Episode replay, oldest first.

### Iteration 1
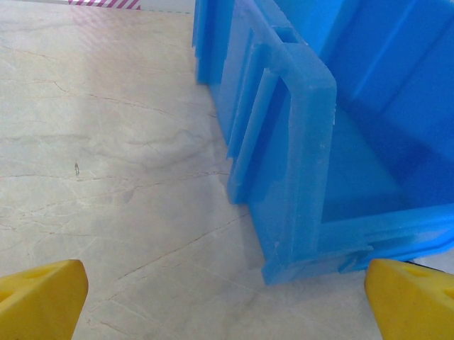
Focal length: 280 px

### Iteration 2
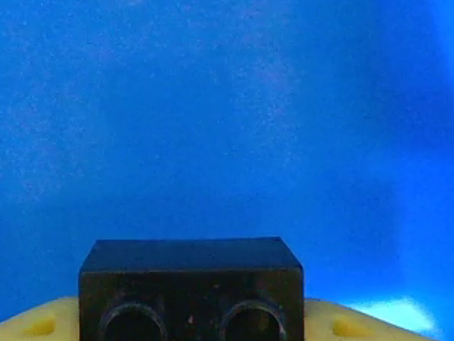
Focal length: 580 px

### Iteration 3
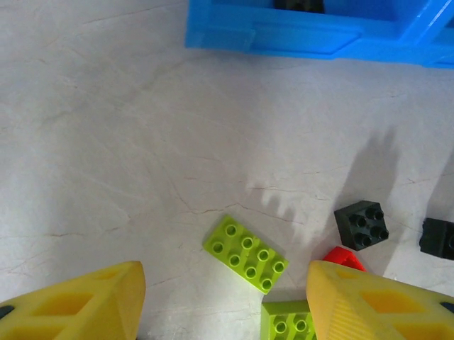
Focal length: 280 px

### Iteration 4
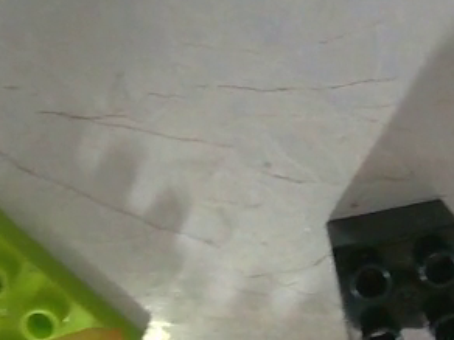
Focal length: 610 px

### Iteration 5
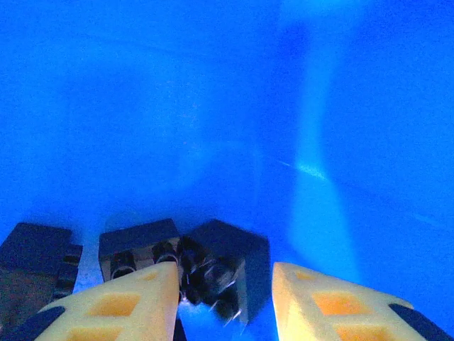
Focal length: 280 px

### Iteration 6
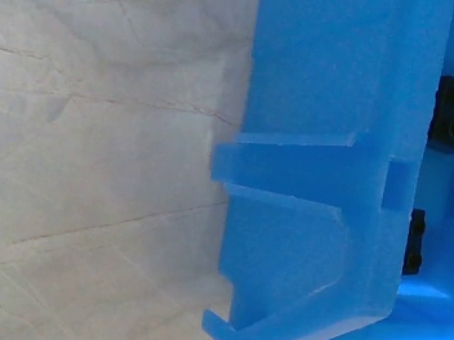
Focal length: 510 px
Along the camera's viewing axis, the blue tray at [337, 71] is 14.5 cm out.
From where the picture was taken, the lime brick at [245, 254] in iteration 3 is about 21.2 cm away.
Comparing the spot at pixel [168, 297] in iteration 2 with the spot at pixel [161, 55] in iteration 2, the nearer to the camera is the spot at pixel [168, 297] in iteration 2.
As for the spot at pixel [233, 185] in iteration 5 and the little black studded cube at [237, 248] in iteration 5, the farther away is the spot at pixel [233, 185] in iteration 5.
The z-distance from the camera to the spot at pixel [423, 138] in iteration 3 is 25.5 cm.
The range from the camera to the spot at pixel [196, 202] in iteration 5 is 13.1 cm.
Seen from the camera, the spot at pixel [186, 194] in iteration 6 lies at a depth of 21.5 cm.
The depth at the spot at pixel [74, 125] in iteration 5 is 10.5 cm.
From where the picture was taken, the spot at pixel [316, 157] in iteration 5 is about 10.2 cm away.
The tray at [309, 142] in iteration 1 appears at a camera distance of 9.5 cm.
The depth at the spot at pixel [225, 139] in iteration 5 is 12.9 cm.
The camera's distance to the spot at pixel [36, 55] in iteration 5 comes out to 9.5 cm.
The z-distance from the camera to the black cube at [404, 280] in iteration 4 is 14.2 cm.
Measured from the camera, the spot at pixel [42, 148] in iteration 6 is 19.1 cm away.
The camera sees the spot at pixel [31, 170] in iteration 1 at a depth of 17.8 cm.
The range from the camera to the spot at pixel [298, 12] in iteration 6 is 17.9 cm.
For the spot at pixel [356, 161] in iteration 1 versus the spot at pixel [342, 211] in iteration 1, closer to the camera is the spot at pixel [342, 211] in iteration 1.
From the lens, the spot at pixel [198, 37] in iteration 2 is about 14.5 cm away.
